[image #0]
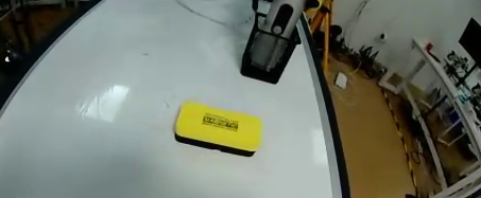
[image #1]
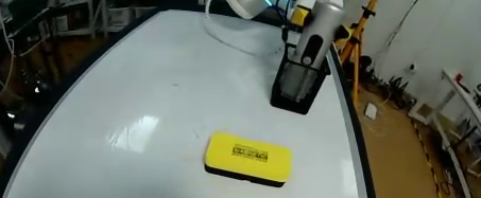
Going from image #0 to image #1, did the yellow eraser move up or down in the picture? Down.
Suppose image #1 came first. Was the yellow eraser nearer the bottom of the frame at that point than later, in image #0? Yes.
